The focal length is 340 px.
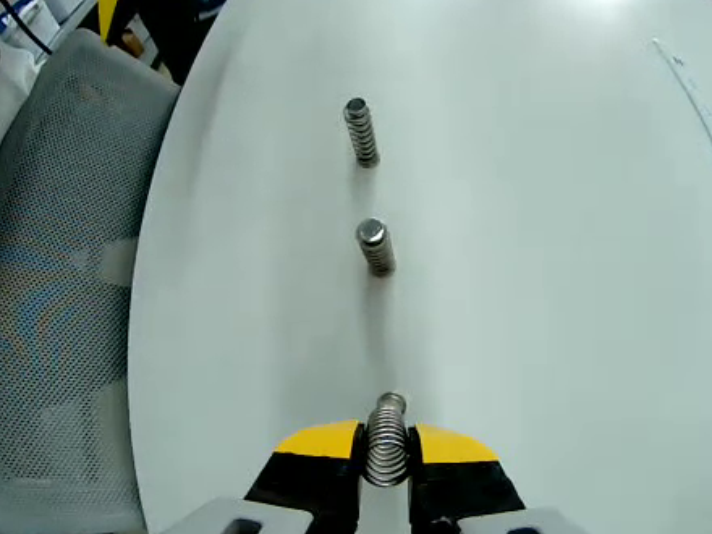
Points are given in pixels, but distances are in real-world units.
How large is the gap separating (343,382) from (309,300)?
55 millimetres

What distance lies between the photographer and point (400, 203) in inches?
8.71

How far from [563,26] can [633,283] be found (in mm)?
285

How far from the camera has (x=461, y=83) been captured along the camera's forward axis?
243 millimetres

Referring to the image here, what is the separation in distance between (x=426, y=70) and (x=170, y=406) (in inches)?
13.07

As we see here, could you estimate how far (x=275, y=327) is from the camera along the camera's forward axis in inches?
8.33

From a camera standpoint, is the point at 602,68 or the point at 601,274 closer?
the point at 601,274

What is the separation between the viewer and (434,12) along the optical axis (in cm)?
27.6

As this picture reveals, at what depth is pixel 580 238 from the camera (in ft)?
0.64

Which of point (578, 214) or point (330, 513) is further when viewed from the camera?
point (578, 214)

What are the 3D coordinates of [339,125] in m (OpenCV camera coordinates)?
(-0.014, -0.108, 0.247)

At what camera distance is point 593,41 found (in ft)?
0.80

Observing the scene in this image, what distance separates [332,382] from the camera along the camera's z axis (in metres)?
0.20

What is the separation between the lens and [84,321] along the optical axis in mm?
223

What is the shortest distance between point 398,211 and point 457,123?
3.38 inches

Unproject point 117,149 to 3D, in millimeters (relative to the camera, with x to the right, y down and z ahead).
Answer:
(-229, -109, 255)

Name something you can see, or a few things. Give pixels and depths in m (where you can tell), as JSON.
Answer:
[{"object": "spring", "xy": [387, 432], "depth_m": 0.106}, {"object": "mesh chair", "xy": [41, 287]}]

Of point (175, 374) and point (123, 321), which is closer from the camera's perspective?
point (175, 374)
